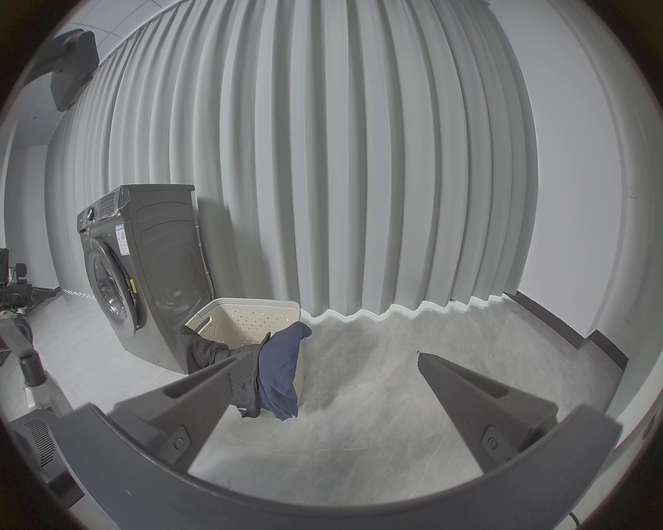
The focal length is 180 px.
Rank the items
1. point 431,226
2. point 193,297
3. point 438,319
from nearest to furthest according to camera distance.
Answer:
point 193,297
point 431,226
point 438,319

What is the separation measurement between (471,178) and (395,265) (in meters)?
0.71

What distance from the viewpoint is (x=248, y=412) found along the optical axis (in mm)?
434

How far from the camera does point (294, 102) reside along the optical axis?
724 millimetres

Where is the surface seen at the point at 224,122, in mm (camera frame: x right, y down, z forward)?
(-585, -778, 729)

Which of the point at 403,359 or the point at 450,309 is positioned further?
the point at 450,309

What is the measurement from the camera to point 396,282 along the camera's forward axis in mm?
1089

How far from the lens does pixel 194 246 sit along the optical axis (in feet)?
2.49

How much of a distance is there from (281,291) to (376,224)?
654mm

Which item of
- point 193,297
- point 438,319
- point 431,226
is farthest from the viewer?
point 438,319

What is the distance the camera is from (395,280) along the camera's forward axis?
1.08 m

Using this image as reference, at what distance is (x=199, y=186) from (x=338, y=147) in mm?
780

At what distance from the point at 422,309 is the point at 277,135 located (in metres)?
1.35

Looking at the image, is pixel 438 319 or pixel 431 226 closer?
pixel 431 226

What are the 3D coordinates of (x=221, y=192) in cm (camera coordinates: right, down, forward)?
(-64.0, -42.2, 90.2)

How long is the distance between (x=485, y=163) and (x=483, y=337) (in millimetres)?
1032

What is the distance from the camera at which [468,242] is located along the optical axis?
97.0 cm

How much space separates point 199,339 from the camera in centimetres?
43.0

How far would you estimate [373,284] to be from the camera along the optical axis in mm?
1047

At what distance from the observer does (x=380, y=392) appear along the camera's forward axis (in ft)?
2.00

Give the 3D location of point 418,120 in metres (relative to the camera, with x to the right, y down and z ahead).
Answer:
(0.461, -0.773, 0.740)

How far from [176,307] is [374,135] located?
4.093 ft

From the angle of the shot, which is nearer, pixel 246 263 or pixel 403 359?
pixel 403 359
